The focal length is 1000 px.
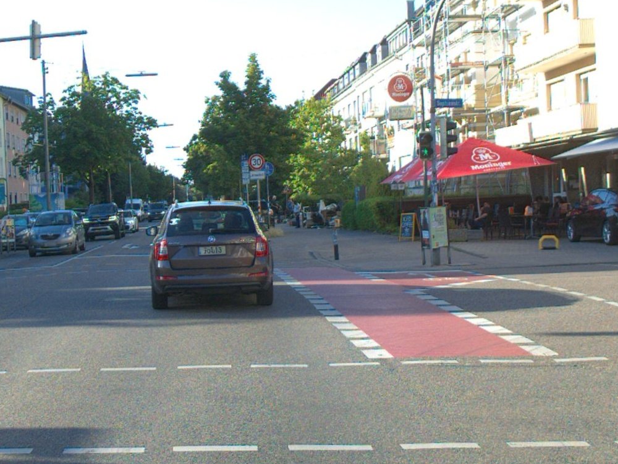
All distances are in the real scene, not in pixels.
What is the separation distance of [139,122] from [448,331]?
199 feet

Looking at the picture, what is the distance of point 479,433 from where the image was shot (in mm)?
6562

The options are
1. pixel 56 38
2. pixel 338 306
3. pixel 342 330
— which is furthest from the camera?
pixel 56 38

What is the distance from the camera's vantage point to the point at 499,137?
3832cm

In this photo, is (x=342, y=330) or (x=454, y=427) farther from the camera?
(x=342, y=330)

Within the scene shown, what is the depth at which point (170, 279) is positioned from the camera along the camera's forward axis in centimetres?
1284

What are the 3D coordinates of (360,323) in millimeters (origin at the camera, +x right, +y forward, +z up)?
(606, 11950, -1035)

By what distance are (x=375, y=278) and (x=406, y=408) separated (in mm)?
11301

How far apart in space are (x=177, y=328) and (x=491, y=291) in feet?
17.5

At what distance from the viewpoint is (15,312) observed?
14094 mm

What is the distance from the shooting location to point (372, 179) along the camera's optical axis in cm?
4268

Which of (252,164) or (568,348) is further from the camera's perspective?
(252,164)

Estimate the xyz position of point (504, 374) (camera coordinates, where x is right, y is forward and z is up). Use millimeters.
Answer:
(1643, 8614, -1147)

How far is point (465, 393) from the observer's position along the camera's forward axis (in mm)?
7875

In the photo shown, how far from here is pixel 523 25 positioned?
143ft

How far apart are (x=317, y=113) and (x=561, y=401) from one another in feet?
227

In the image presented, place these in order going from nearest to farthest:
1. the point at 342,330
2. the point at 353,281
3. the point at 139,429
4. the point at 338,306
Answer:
the point at 139,429 → the point at 342,330 → the point at 338,306 → the point at 353,281

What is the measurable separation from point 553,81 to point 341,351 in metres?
33.1

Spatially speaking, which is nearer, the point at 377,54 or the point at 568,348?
the point at 568,348

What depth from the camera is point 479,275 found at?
1832 cm

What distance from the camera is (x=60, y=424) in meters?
6.72

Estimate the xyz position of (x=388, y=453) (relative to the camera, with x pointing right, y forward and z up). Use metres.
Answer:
(0.47, 6.10, -1.27)

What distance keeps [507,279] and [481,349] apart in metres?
7.32
